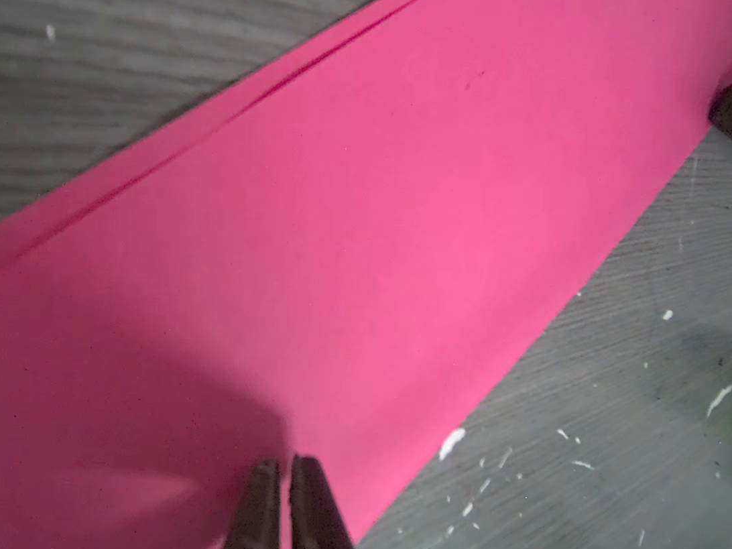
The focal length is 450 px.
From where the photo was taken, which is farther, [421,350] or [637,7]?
[637,7]

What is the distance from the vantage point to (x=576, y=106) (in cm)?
13.8

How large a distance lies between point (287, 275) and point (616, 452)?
0.193 m

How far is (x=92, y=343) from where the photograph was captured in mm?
66

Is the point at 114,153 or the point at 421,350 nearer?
the point at 114,153

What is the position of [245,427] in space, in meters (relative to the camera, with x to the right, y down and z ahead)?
(-0.024, 0.028, 0.089)

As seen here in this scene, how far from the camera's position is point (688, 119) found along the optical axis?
19.2 centimetres

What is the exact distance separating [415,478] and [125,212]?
10.6cm

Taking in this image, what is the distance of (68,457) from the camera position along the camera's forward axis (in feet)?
0.221

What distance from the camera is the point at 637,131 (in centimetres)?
16.7

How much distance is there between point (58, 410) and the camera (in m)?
0.065

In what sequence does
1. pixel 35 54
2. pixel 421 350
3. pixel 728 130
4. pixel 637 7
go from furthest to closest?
pixel 728 130
pixel 637 7
pixel 421 350
pixel 35 54

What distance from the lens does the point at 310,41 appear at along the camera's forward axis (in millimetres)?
80

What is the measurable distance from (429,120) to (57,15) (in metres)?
0.074

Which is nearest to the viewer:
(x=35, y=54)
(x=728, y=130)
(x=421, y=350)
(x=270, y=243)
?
(x=35, y=54)

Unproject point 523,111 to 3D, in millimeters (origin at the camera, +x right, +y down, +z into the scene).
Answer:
(39, -39, 122)

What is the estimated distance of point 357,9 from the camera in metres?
0.085

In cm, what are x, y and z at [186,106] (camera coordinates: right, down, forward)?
(-3.0, -2.6, 6.8)

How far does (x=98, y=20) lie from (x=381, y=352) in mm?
85

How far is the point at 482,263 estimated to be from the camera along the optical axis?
0.127 metres

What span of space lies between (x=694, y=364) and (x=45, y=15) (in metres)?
0.301

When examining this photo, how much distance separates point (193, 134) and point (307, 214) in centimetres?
2.7

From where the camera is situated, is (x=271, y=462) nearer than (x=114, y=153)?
No
